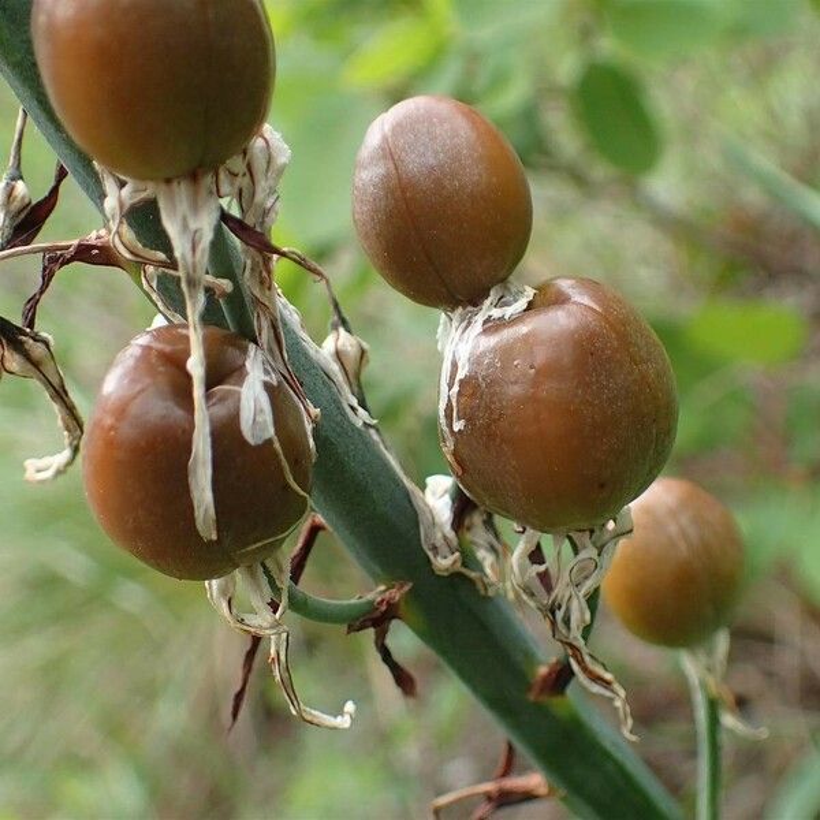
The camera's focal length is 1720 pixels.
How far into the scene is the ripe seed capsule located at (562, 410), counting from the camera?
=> Its depth is about 11.6 cm.
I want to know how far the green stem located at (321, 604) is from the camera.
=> Looks like 12.3 cm.
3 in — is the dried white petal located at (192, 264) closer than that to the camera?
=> nope
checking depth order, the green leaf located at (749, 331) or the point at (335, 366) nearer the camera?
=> The closer one is the point at (335, 366).
